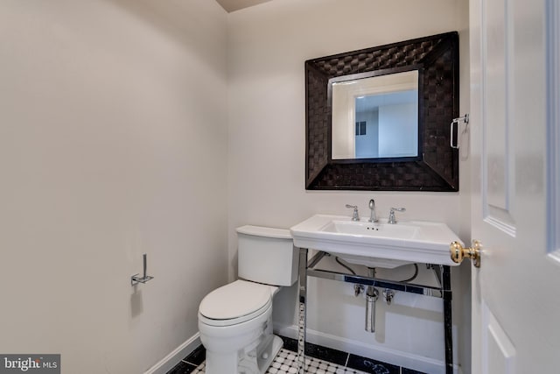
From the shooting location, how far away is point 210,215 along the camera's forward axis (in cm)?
183

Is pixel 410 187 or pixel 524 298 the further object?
pixel 410 187

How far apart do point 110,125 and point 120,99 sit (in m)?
0.15

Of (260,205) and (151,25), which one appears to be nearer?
(151,25)

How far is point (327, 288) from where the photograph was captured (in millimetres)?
1697

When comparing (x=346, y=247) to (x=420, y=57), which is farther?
(x=420, y=57)

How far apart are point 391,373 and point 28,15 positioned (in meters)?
2.40

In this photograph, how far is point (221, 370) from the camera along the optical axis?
128cm

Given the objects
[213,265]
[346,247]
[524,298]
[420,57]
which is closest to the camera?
[524,298]

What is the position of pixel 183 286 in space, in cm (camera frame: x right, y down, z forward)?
(-62, 64, 159)

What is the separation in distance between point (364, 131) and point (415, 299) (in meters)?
1.05

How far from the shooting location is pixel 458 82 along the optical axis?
1341mm

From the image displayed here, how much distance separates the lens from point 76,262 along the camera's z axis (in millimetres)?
1058

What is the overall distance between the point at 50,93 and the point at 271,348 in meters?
1.79

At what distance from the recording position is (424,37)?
1411 mm

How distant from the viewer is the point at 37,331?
941 mm

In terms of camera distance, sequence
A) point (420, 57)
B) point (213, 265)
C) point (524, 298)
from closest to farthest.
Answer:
point (524, 298) → point (420, 57) → point (213, 265)

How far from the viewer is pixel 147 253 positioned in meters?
1.36

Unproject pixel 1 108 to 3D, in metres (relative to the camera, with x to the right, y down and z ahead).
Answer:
(-0.94, -0.27, 0.85)

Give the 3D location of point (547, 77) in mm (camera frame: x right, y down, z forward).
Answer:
(339, -139, 317)

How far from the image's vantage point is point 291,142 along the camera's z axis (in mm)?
1777

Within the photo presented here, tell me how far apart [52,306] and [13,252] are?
264 mm

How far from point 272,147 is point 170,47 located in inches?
34.6
